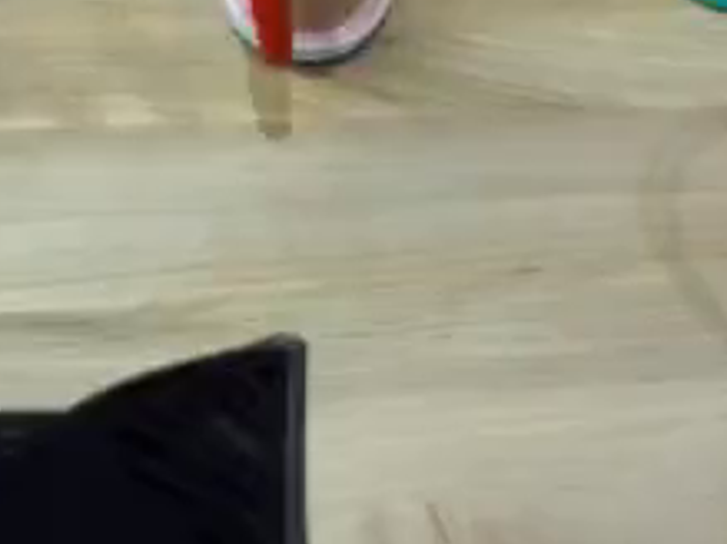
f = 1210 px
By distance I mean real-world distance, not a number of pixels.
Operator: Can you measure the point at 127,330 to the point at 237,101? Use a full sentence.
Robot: The segment joining the point at 127,330 and the point at 237,101 has a length of 125 millimeters.
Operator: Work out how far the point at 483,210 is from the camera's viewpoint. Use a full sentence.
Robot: Seen from the camera, the point at 483,210 lies at a depth of 554 millimeters.
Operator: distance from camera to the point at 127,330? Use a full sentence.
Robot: The camera is separated from the point at 127,330 by 516 millimeters.
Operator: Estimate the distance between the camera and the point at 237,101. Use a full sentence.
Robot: As far as I can tell, the point at 237,101 is 568 millimeters from the camera.
